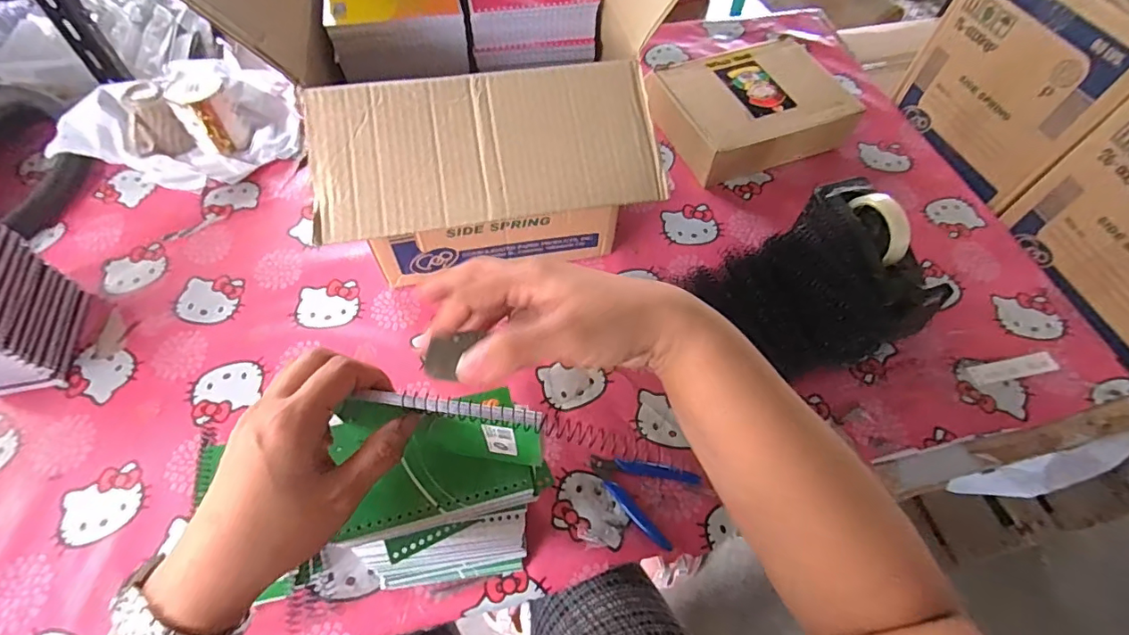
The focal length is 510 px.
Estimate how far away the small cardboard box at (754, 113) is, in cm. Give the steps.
Opposite edges: (664, 136), (840, 84)
Physical size parallel to the image plane ≈ 29.7 cm
Size in pixels = √((840 - 664)² + (136 - 84)²) = 184 px
Depth = focal length × physical size / size in pixels = 510 × 29.7 / 184 = 82.3 cm
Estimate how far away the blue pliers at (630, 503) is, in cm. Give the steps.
Opposite edges: (593, 457), (671, 550)
Physical size parallel to the image plane ≈ 13.3 cm
Size in pixels = √((671 - 593)² + (550 - 457)²) = 121 px
Depth = focal length × physical size / size in pixels = 510 × 13.3 / 121 = 56.1 cm
